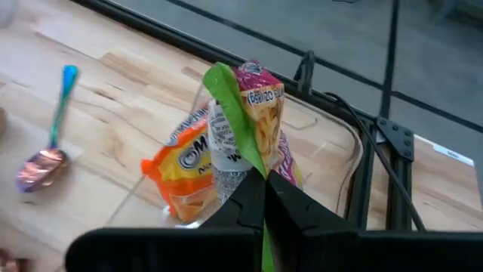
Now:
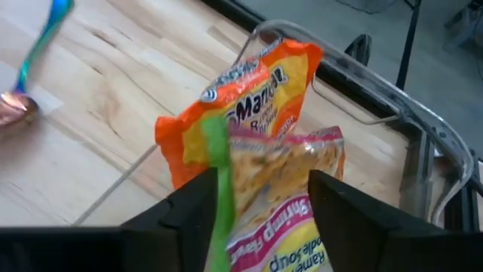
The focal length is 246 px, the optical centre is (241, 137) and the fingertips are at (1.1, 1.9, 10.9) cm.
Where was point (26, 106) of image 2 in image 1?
[60, 157]
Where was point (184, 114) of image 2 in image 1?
[156, 155]
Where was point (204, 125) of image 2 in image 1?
[171, 157]
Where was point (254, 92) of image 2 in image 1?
[205, 132]
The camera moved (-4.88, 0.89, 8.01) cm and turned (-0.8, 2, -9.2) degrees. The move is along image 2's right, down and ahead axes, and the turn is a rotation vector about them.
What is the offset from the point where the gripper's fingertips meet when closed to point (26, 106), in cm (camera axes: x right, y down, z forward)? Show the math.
In image 1: (60, 157)
Lens distortion: small
Corrected for the turn = (60, 157) rotated by (0.8, -2, 9.2) degrees = (46, 123)
Disparity in x = 46 - 26 = 20 px
Pixels from centre = 46 - 241 = -195 px
Depth = (focal length * move right - pixels from centre * move ahead) / disparity = (246 * (-4.88) - (-195) * 8.01) / 20 = (-1200.48 - (-1561.95)) / 20 = 361.47 / 20 = 18.1 cm
Right of the camera ≈ -16.1 cm
Down from the camera ≈ -2.3 cm
Offset = (right, down, depth) - fingertips = (-16.1, -2.3, 18.1) - (1.1, 1.9, 10.9) = (-17.2, -4.2, 7.2) cm
Would the fingertips close on that exact spot? no
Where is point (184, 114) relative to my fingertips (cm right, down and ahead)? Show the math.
In image 1: (156, 155)
Lens distortion: small
Corrected for the turn = (156, 155) rotated by (0.8, -2, 9.2) degrees = (145, 137)
Disparity in x = 145 - 184 = -39 px
Pixels from centre = 145 - 241 = -96 px
Depth = (focal length * move right - pixels from centre * move ahead) / disparity = (246 * (-4.88) - (-96) * 8.01) / (-39) = (-1200.48 - (-768.96)) / (-39) = -431.52 / (-39) = 11.1 cm
Right of the camera = (x - centre x) * depth / focal length = (184 - 241) * 11.1 / 246 = -2.6 cm
Down from the camera = (y - centre y) * depth / focal length = (114 - 137) * 11.1 / 246 = -1.0 cm
Offset = (right, down, depth) - fingertips = (-2.6, -1.0, 11.1) - (1.1, 1.9, 10.9) = (-3.7, -2.9, 0.2) cm
Would the fingertips close on that exact spot? no
